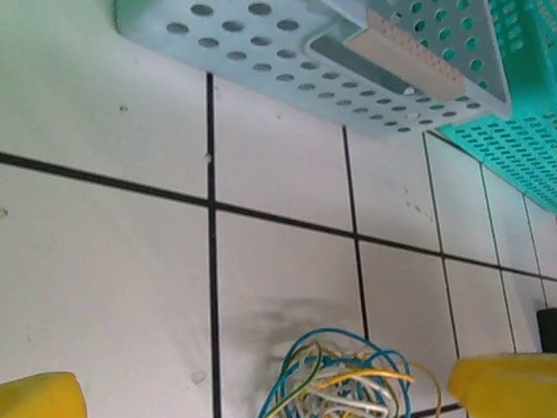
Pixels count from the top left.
Operator: What's the range from the camera to point (x=437, y=413) in mm?
Robot: 302
Operator: Determine the distance from point (x=99, y=34) to point (x=235, y=375). Use mm.
Robot: 144
Operator: Check whether point (x=436, y=173) lies at a greater depth than point (x=99, y=34). Yes or no?
Robot: yes
Operator: Do you think point (x=536, y=402) or point (x=235, y=375) is closer to the camera?
Robot: point (x=536, y=402)
